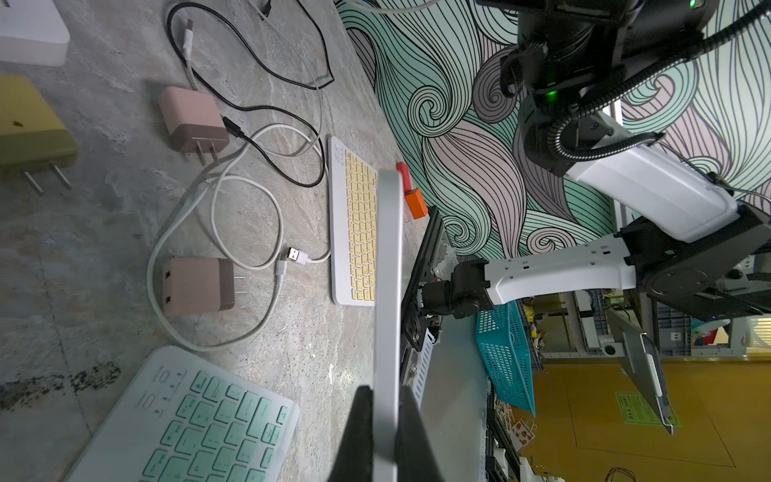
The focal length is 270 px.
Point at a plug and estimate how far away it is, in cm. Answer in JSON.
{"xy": [199, 285], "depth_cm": 21.1}
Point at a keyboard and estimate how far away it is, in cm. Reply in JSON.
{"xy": [194, 425], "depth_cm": 21.0}
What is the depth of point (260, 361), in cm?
26.4
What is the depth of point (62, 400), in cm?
16.2
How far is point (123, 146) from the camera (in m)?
0.212
